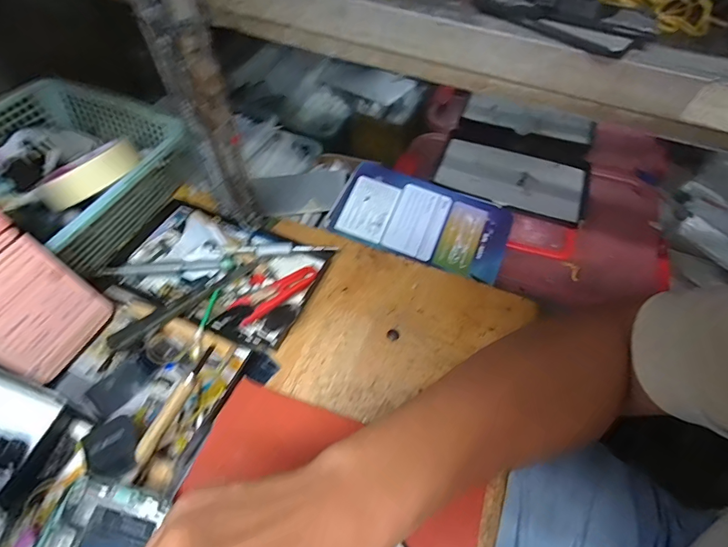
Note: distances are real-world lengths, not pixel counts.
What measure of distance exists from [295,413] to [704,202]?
1.776ft

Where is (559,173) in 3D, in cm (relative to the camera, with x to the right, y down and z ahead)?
(24.4, -12.5, 50.5)

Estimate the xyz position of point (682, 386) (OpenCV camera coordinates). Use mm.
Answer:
(204, 72, 262)

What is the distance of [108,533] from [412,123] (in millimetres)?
553

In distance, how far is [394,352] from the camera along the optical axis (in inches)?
14.44

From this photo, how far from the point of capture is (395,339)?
373 mm

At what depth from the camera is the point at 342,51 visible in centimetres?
27.3

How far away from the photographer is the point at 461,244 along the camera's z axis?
0.436 meters

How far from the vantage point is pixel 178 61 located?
0.961 feet

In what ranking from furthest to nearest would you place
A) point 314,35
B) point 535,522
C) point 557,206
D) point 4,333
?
1. point 557,206
2. point 535,522
3. point 4,333
4. point 314,35

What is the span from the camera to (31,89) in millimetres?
442

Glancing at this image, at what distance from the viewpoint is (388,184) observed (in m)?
0.463

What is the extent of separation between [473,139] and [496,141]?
0.030m

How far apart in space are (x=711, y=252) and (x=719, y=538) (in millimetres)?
340

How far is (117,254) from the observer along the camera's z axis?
421 mm

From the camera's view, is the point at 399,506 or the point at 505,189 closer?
the point at 399,506

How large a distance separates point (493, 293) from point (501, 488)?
0.542 ft

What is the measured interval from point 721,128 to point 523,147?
0.316 metres

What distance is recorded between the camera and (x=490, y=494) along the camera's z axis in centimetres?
30.4

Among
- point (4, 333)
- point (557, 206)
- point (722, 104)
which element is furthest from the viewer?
point (557, 206)

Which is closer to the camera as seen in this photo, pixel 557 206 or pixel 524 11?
pixel 524 11

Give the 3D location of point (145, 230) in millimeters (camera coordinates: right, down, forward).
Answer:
(-225, -46, 449)

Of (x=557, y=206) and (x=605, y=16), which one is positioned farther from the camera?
(x=557, y=206)
